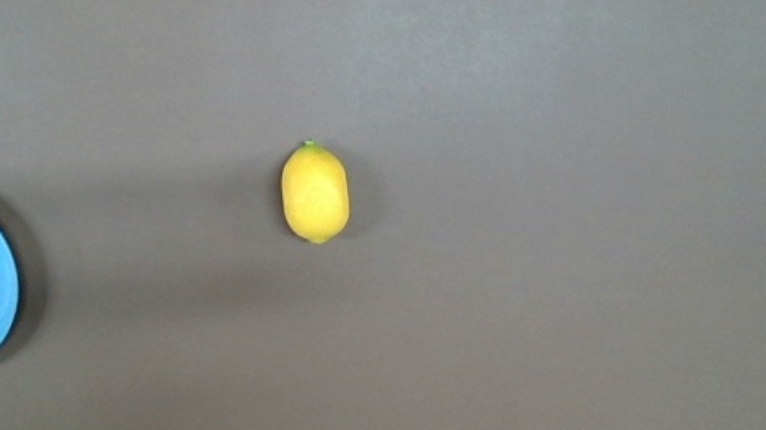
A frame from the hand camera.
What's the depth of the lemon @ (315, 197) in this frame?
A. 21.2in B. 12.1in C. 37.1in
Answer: A.
